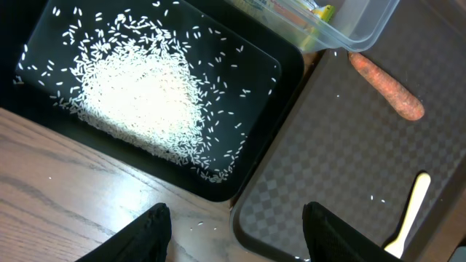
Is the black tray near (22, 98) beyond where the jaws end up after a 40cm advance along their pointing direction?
no
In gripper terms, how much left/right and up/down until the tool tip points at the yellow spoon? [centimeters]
The move is 24.0cm right and 23.6cm down.
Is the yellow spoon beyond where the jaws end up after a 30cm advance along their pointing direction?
no
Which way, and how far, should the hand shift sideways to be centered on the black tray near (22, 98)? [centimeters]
Estimate: 21.2cm left.
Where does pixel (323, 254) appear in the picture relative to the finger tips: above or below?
Pixel (323, 254) appears below the finger tips in the picture.
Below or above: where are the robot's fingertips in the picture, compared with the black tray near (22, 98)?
The robot's fingertips appear below the black tray near (22, 98) in the picture.
